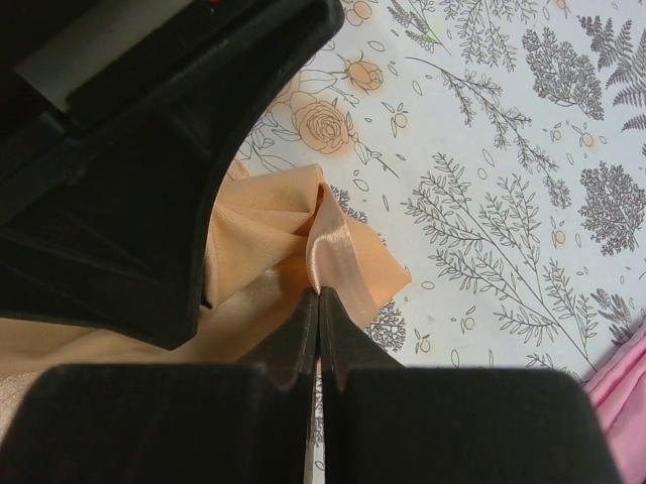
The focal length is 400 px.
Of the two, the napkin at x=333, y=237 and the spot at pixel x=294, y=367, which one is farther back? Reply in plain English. Of the napkin at x=333, y=237 and the spot at pixel x=294, y=367, the one with the larger depth is the napkin at x=333, y=237.
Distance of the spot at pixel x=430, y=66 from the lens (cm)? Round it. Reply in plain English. In this image, the depth of the spot at pixel x=430, y=66 is roughly 22 cm.
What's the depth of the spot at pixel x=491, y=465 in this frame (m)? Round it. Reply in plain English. The camera sees the spot at pixel x=491, y=465 at a depth of 0.03 m.
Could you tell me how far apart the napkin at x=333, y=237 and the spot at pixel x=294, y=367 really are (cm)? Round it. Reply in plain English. The real-world distance between the napkin at x=333, y=237 and the spot at pixel x=294, y=367 is approximately 7 cm.
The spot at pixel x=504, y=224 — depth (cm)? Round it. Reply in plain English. Relative to the camera, the spot at pixel x=504, y=224 sits at a depth of 22 cm.
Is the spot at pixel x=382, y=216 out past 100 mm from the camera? Yes.
